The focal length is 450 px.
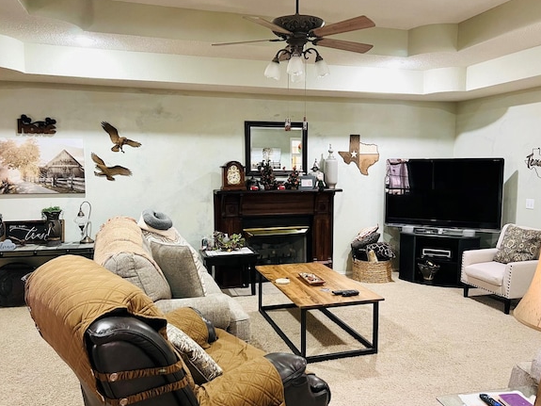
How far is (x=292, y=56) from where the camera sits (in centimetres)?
312

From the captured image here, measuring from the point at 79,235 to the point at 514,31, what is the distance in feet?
15.8

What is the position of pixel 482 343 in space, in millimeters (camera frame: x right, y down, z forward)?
(1764, 1168, 3712)

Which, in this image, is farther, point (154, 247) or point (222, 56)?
point (222, 56)

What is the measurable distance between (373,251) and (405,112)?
6.54ft

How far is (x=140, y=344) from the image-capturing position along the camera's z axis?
1.40 metres

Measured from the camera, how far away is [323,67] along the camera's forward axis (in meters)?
3.28

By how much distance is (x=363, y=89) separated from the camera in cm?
544

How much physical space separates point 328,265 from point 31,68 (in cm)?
393

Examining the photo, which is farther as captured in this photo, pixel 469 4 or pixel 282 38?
pixel 469 4

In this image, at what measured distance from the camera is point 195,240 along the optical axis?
18.3 feet

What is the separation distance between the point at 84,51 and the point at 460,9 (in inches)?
142

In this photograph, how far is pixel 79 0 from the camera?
3.68 metres

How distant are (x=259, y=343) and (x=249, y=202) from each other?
2182 mm

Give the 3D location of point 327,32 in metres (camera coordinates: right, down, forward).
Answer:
(0.38, -1.12, 3.00)

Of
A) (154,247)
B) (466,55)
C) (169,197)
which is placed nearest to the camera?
(154,247)

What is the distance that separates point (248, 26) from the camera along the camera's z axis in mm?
4165

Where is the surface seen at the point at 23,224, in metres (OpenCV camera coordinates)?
(-2.69, 0.24, 4.97)

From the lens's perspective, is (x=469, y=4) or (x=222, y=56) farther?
(x=222, y=56)

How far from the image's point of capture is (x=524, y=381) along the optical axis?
7.54 feet

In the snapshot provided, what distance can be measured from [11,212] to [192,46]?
2706 mm

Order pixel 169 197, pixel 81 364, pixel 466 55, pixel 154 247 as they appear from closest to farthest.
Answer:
pixel 81 364 → pixel 154 247 → pixel 466 55 → pixel 169 197

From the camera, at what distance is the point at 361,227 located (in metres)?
6.14
